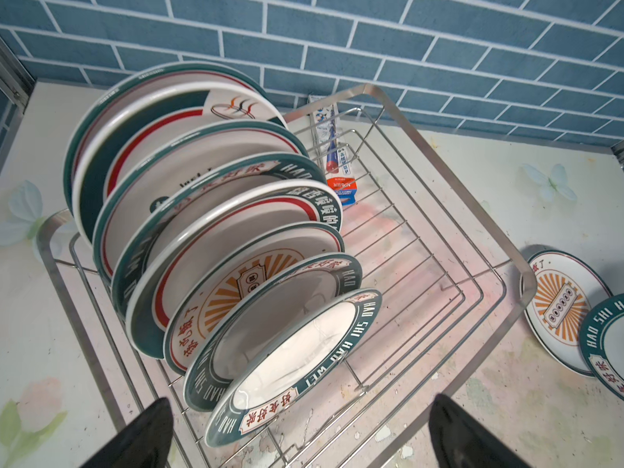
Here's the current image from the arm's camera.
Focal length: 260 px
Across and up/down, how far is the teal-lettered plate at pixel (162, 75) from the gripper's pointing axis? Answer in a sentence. The sideways and vertical offset from the gripper's axis to the teal-lettered plate at pixel (162, 75) is 3.5 inches left and 4.3 inches up.
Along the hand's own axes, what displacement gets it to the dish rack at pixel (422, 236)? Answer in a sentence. Using the gripper's own axes, the move from the fingertips to the dish rack at pixel (422, 236) is 8.0 inches right, 3.0 inches down and 12.7 inches forward.
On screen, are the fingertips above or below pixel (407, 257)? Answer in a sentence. In the image, the fingertips are below pixel (407, 257).
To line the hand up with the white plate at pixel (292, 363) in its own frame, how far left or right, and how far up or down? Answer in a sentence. The sideways and vertical offset from the gripper's axis to the white plate at pixel (292, 363) is 0.2 inches left and 4.7 inches down.
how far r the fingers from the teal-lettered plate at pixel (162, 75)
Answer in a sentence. The teal-lettered plate at pixel (162, 75) is 8.1 inches away.
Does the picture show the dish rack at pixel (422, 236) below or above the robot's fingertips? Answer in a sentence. The dish rack at pixel (422, 236) appears above the robot's fingertips in the picture.
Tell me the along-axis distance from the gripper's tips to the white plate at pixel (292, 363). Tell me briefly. Looks like 5.0 inches.
